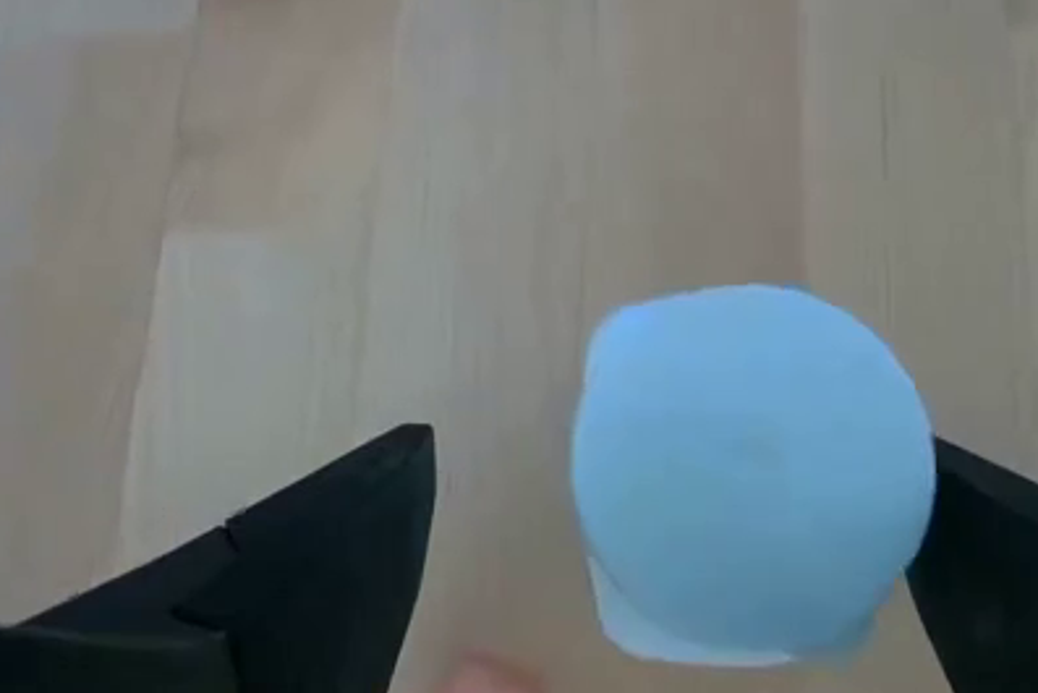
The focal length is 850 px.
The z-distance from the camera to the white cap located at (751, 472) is 9 cm.
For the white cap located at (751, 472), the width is 4 cm.
